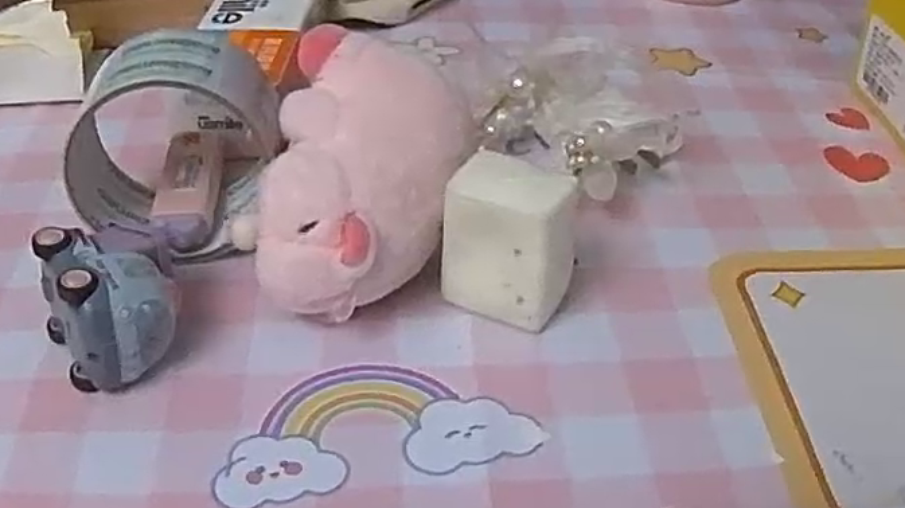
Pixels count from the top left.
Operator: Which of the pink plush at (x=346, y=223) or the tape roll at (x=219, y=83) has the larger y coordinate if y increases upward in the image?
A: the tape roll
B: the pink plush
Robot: A: the tape roll
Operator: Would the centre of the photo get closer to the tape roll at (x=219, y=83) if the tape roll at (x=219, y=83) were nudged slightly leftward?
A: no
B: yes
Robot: A: no
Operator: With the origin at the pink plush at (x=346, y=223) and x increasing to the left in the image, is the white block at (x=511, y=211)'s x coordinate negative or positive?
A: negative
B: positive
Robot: A: negative
